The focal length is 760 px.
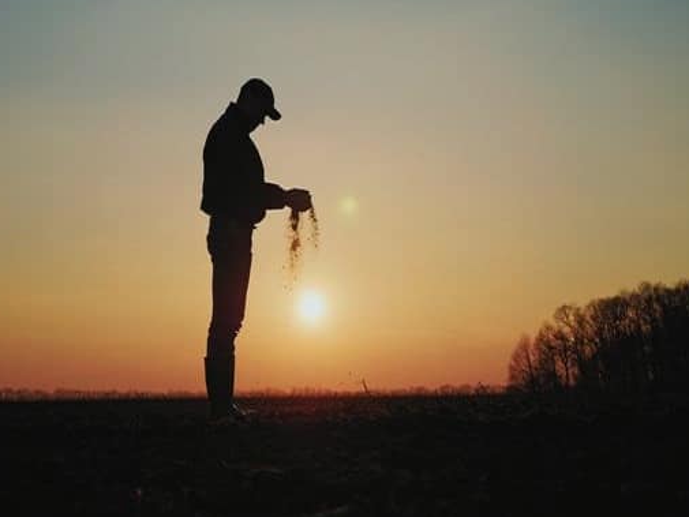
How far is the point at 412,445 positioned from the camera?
6.00m

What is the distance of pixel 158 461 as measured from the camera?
5494 mm

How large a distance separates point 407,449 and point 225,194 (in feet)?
13.9

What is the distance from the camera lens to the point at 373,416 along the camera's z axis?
8.06m

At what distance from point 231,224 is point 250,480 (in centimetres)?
462

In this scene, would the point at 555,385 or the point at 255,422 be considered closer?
the point at 255,422

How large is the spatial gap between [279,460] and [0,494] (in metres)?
1.89

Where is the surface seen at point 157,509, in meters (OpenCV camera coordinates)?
(-1.04, 1.40, 4.20)

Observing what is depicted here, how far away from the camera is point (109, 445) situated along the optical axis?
6292 mm

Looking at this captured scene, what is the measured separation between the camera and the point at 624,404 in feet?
27.7

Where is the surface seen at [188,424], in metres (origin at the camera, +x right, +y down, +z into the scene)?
(-1.57, 1.68, 7.61)

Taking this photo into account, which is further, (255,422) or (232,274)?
(232,274)

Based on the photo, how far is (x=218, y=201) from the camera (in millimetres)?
8877

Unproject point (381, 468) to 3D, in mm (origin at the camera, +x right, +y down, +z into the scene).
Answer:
(248, 1416, 5092)

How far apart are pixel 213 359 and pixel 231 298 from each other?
74cm

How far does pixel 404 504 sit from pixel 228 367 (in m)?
4.83

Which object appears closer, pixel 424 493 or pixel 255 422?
pixel 424 493

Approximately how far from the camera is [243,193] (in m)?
9.01

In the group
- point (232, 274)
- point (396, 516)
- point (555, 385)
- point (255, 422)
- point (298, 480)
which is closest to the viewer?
point (396, 516)

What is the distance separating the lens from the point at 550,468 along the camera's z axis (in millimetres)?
4971

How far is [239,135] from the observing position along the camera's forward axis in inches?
359

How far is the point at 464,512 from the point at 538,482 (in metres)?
0.80

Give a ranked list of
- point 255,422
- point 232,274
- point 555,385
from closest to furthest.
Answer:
point 255,422 → point 232,274 → point 555,385
